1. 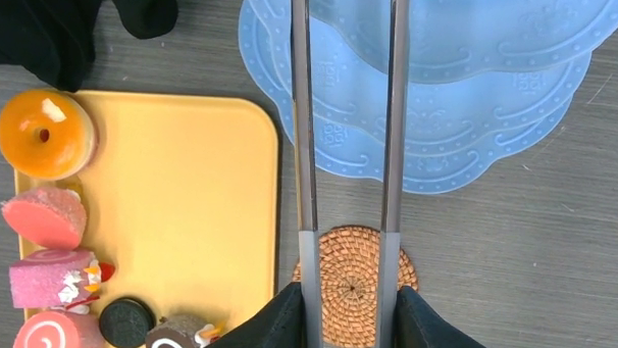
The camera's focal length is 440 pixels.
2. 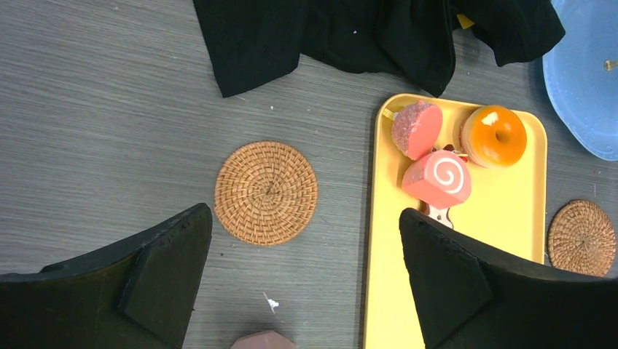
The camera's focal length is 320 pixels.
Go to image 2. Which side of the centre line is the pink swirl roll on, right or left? Right
